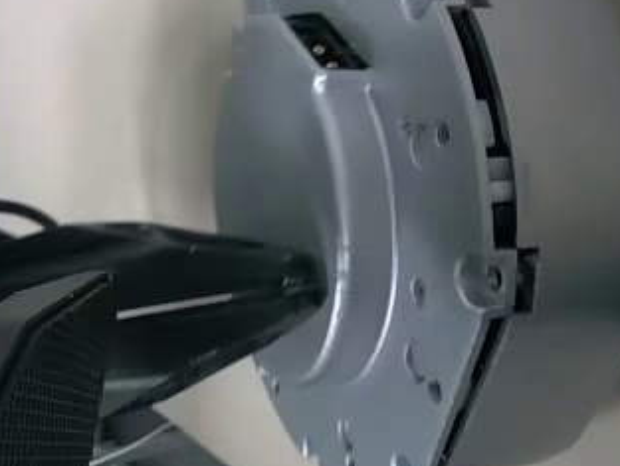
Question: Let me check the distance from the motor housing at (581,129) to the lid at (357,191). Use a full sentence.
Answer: Measured in 3D, the distance from the motor housing at (581,129) to the lid at (357,191) is 29mm.

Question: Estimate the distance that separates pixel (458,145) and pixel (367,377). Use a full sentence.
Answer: In the real scene, pixel (458,145) and pixel (367,377) are separated by 42mm, point to point.

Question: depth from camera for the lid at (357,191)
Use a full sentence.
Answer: The camera sees the lid at (357,191) at a depth of 103mm.

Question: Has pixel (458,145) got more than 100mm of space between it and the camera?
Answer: Nope

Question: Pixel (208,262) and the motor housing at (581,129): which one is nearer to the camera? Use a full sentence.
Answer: Comparing pixel (208,262) and the motor housing at (581,129), the smaller distance from the camera belongs to the motor housing at (581,129).

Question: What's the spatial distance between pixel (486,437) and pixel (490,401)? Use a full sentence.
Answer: Pixel (486,437) and pixel (490,401) are 6mm apart.

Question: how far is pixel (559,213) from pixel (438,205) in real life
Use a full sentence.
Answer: Going straight from pixel (438,205) to pixel (559,213) covers 13mm.

